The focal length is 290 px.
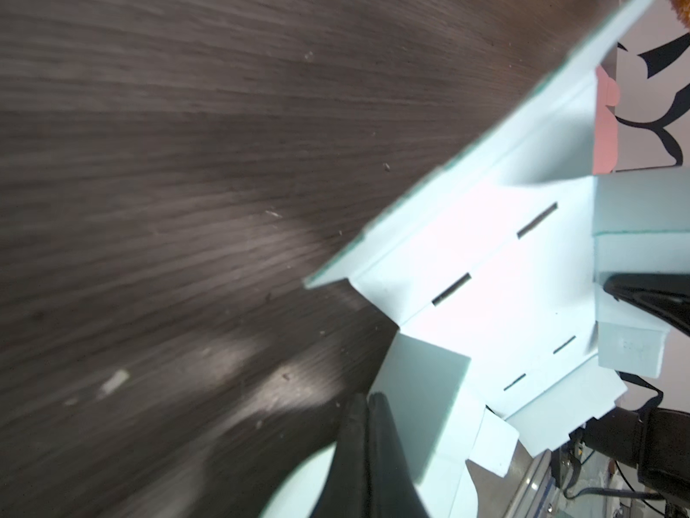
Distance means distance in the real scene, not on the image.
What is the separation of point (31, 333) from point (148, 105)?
58 millimetres

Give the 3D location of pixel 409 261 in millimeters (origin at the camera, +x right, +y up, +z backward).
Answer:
(25, -1, -108)

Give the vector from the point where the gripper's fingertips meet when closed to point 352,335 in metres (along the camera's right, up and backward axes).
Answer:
(-0.002, 0.015, -0.037)

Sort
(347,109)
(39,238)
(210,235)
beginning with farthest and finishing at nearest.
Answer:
1. (347,109)
2. (210,235)
3. (39,238)

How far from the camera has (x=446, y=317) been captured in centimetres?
13.3

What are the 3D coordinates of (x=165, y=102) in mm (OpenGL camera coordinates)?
(-49, 41, -82)

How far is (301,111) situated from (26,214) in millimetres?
78

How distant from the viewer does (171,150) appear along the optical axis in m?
0.08

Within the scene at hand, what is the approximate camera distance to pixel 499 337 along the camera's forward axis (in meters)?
0.15

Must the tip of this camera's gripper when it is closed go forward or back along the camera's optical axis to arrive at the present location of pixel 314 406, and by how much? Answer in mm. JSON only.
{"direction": "forward", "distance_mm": 28}

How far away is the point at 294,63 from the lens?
103 mm

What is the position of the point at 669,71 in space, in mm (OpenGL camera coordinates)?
(548, 295, -435)

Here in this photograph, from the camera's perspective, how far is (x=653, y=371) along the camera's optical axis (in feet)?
0.62

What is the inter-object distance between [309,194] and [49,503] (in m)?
0.10

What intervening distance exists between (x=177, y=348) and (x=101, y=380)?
0.057 feet

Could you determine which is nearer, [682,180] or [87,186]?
[87,186]

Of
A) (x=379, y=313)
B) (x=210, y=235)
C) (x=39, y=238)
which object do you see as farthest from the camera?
(x=379, y=313)

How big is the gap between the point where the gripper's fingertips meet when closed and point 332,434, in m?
0.04

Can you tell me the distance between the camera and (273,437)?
11.3cm

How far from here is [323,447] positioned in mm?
129

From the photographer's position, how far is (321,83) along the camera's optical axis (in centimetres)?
11.0

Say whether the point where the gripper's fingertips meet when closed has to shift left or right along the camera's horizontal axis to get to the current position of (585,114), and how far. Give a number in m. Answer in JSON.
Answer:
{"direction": "right", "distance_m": 0.072}

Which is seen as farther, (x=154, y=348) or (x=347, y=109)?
(x=347, y=109)

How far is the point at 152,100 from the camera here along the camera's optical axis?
8.0 centimetres

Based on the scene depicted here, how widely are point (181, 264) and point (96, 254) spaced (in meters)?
0.02

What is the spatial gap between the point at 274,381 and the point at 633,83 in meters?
0.73

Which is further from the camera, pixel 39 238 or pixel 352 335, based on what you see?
pixel 352 335
